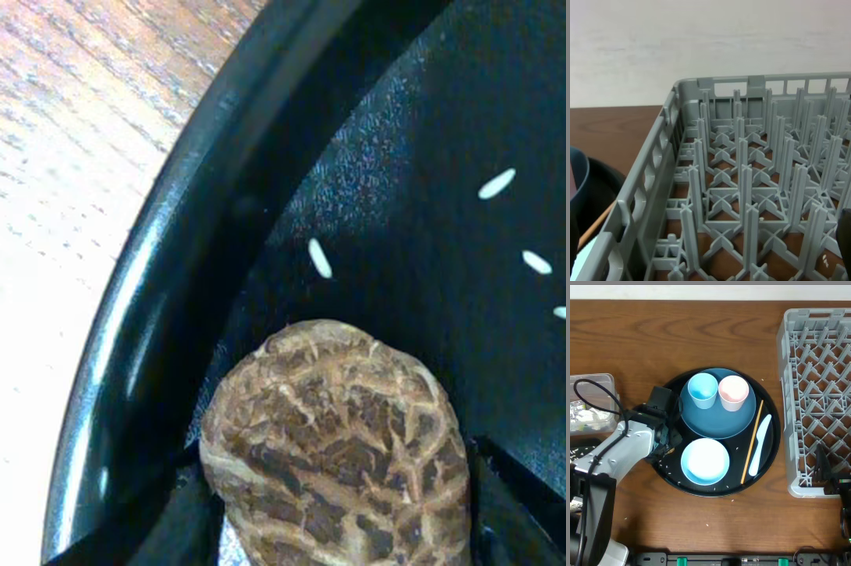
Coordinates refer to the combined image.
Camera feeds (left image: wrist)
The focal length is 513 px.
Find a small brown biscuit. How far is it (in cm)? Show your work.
Position in the image: (338, 432)
Endpoints: (200, 442), (462, 442)
Size in the image = 462 - 200 = 262 px
True size ~ 4.1 cm
Depth = focal length * true size / size in the image = 513 * 4.1 / 262 = 8.0 cm
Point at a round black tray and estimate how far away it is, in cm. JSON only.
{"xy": [151, 315], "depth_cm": 7.1}
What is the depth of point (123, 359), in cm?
7.2
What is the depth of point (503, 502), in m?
0.070
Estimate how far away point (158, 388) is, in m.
0.079
